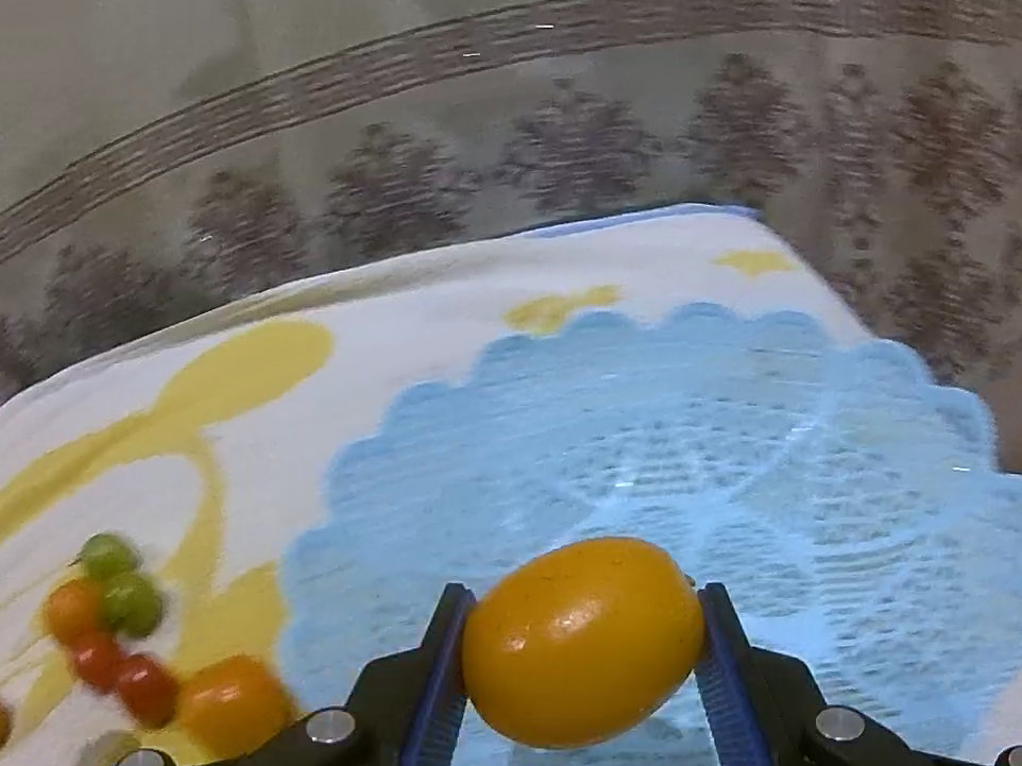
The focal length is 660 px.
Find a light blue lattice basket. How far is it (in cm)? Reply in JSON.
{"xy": [807, 474], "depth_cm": 23.4}
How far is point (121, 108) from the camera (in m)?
0.41
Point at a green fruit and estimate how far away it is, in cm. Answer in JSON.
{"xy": [105, 556], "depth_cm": 26.7}
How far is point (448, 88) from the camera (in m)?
0.47
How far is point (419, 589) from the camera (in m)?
0.21
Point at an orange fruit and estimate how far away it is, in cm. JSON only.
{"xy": [577, 646], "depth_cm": 9.9}
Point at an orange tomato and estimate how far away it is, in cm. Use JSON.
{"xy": [235, 704], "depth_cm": 18.8}
